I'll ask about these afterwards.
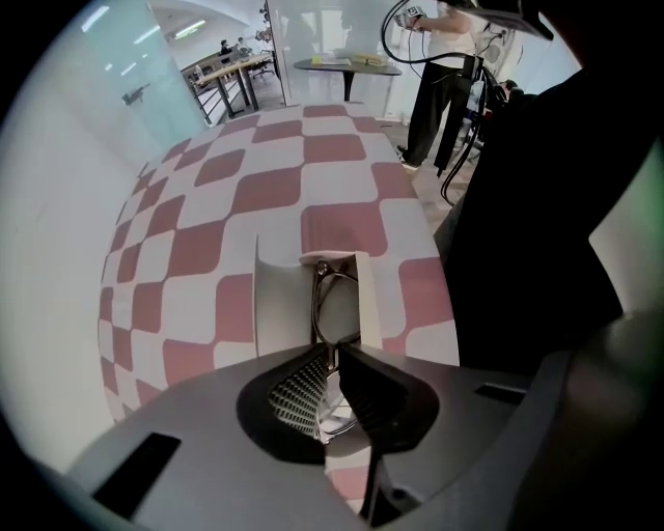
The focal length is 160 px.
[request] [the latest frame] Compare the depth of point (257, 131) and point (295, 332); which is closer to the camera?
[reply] Between point (295, 332) and point (257, 131), the nearer to the camera turns out to be point (295, 332).
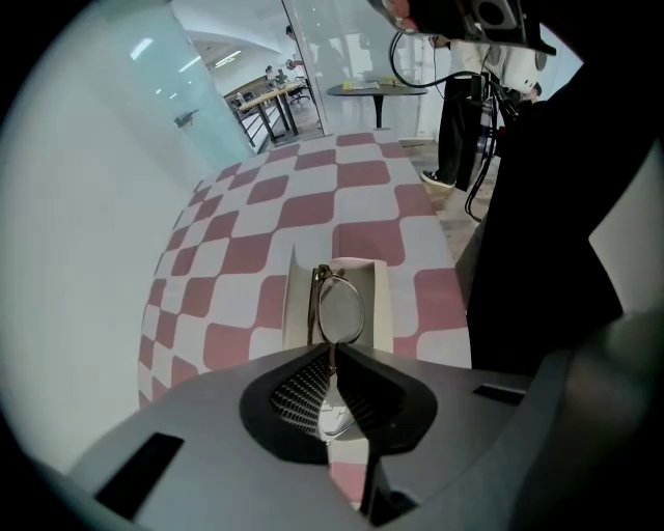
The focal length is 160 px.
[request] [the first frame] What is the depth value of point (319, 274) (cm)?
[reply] Looking through the camera, point (319, 274) is about 14cm away.
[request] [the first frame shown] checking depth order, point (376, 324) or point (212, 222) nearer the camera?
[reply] Of point (376, 324) and point (212, 222), the one in front from the camera's view is point (376, 324).
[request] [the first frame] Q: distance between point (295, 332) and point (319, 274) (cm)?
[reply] The distance from point (295, 332) to point (319, 274) is 6cm.
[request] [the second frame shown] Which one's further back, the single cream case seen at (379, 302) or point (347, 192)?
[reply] Of the single cream case seen at (379, 302) and point (347, 192), the one with the larger depth is point (347, 192).
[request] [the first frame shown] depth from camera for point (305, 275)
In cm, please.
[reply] Along the camera's viewing axis, point (305, 275) is 14cm out.
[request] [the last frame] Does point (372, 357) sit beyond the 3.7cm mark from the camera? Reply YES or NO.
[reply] YES
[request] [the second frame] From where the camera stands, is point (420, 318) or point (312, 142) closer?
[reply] In the comparison between point (420, 318) and point (312, 142), the closer to the camera is point (420, 318).
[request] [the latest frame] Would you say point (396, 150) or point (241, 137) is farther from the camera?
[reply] Between point (396, 150) and point (241, 137), the greater distance from the camera belongs to point (241, 137).
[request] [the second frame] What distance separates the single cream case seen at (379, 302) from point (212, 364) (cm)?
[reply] A straight line from the single cream case seen at (379, 302) to point (212, 364) would be 22cm long.
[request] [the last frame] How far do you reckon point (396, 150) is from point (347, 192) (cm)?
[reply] Measured in 3D, the distance from point (396, 150) to point (347, 192) is 15cm.
